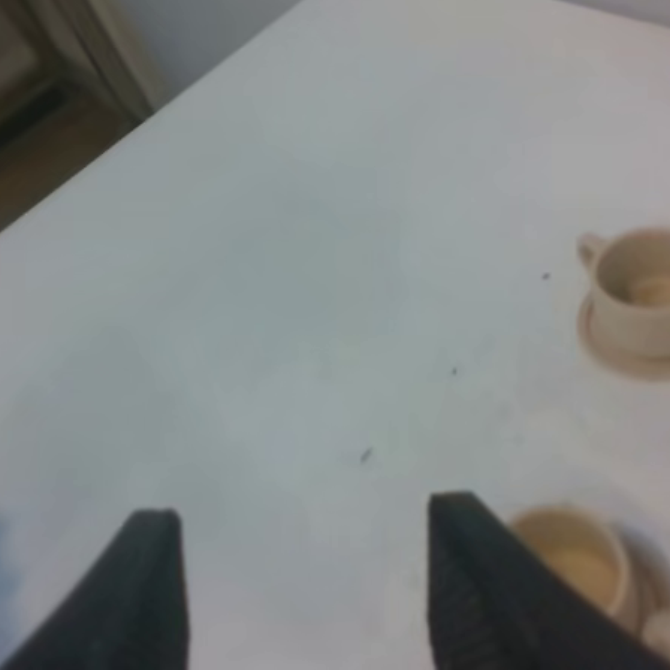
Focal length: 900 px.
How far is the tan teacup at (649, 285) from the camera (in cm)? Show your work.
Actual size: about 6.3 cm
Endpoints: (645, 229), (656, 358)
Apparent size = sqrt((656 - 645)^2 + (358 - 229)^2) = 129 px
Depth = focal length * actual size / apparent size = 900 * 6.3 / 129 = 44.0 cm
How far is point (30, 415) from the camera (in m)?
0.602
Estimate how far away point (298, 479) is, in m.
0.485
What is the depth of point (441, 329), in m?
0.514
